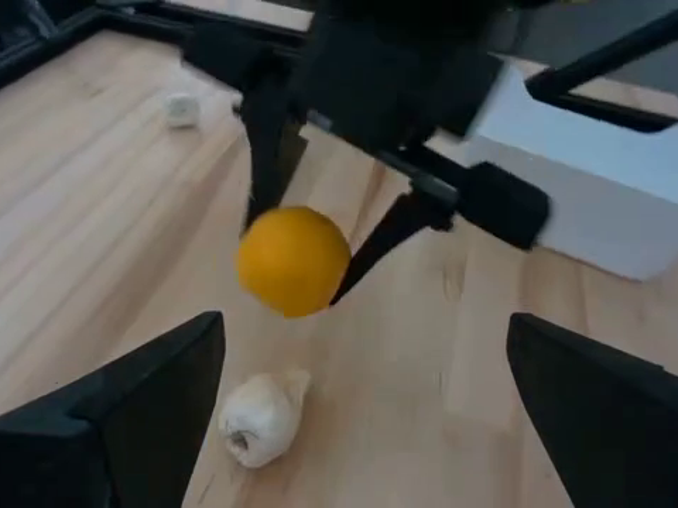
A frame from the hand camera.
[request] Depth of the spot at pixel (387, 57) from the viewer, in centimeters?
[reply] 16.1 centimeters.
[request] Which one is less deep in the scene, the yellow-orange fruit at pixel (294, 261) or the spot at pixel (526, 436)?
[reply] The yellow-orange fruit at pixel (294, 261).
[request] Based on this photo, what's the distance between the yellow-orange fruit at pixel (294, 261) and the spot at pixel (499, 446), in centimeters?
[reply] 16.9 centimeters.
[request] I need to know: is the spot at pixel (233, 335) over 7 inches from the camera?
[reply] Yep.
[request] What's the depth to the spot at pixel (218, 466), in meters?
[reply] 0.240 meters.
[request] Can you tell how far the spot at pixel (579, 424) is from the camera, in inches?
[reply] 3.2 inches.
